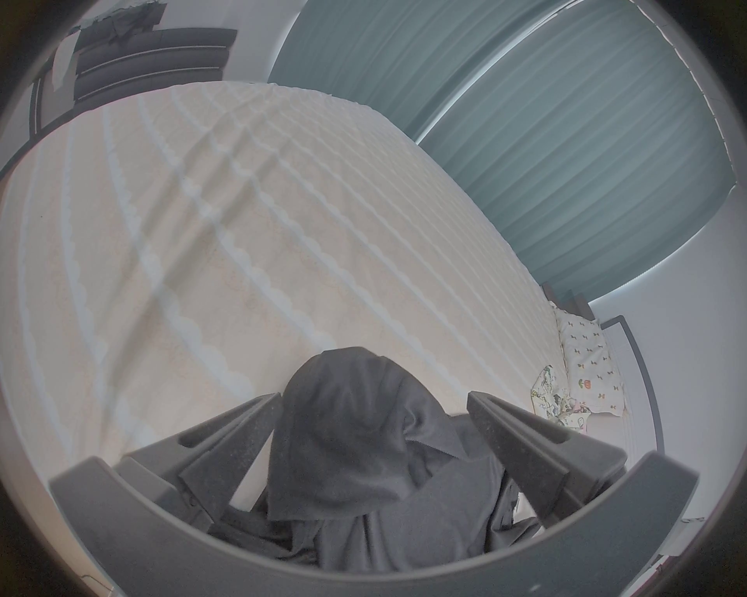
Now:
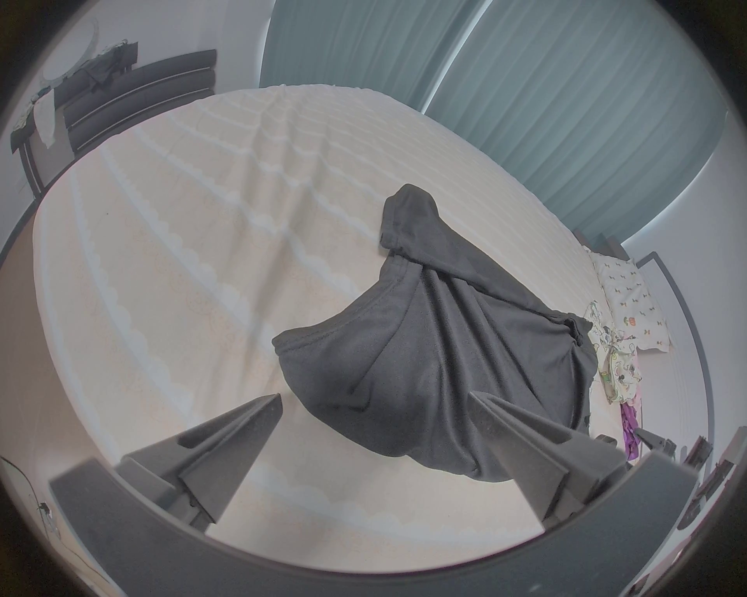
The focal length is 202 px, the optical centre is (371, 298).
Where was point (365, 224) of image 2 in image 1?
[267, 278]
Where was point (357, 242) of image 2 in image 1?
[246, 302]
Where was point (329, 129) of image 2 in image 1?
[289, 143]
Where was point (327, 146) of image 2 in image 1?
[272, 165]
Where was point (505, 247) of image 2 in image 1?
[454, 310]
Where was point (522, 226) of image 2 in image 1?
[485, 282]
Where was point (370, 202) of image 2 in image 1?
[288, 247]
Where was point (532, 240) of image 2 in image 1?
[493, 298]
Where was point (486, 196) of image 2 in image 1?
[452, 244]
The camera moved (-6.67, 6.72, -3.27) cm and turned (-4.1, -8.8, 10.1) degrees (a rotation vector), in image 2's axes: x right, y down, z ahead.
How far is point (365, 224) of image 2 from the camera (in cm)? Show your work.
Match in image 1: (267, 278)
Lens distortion: too large to triangulate
Depth ~ 22.4 cm
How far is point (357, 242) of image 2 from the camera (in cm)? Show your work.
Match in image 1: (246, 302)
Lens distortion: too large to triangulate
Depth ~ 20.6 cm
